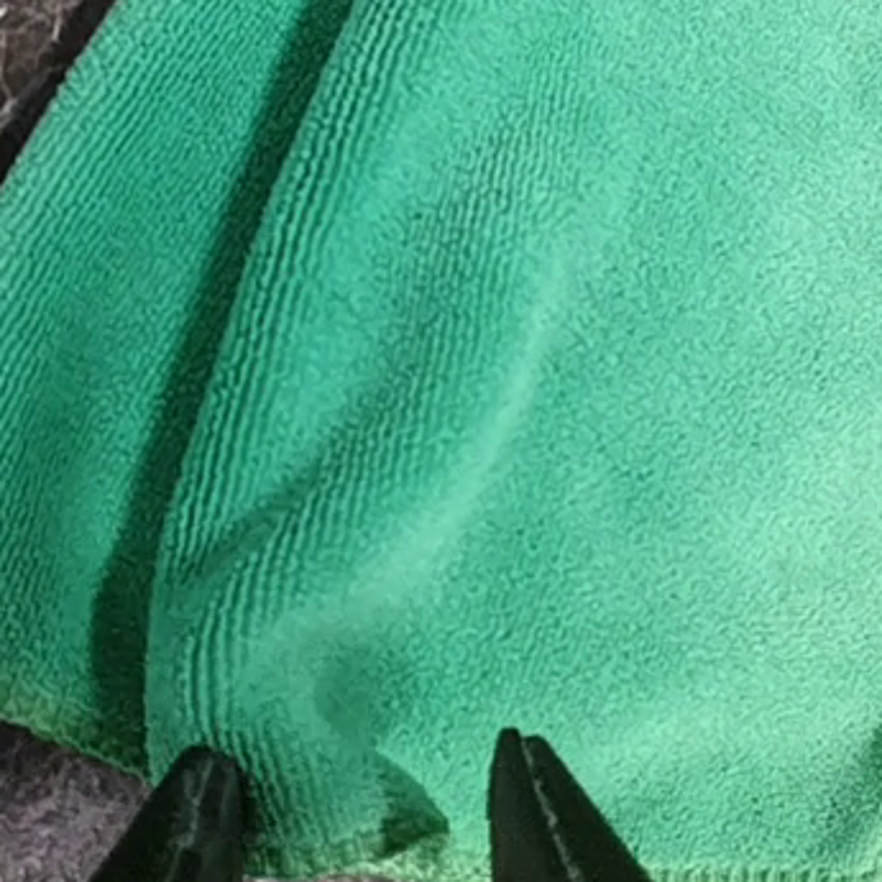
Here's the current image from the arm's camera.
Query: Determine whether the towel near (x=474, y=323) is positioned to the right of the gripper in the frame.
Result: Yes.
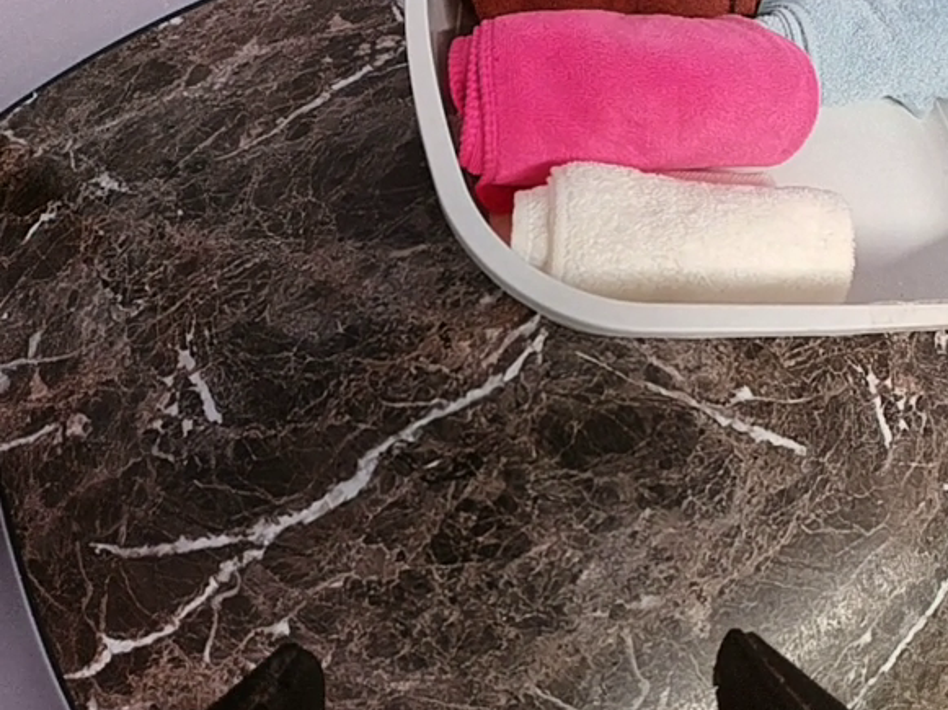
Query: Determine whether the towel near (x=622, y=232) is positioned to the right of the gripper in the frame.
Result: Yes.
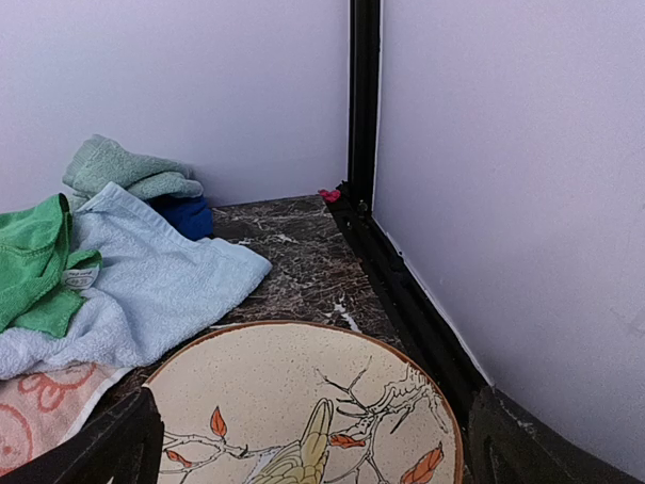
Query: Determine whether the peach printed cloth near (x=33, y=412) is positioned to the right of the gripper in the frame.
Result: No.
